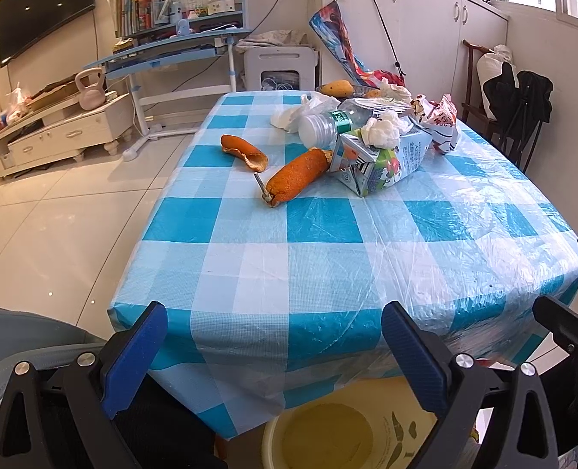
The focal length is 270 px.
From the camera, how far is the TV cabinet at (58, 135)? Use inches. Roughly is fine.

41

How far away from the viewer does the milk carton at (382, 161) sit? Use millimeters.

196

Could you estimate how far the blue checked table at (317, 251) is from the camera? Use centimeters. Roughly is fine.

17

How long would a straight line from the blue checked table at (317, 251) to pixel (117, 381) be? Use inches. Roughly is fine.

5

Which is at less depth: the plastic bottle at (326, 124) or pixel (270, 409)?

pixel (270, 409)

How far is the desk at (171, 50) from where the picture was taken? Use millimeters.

873

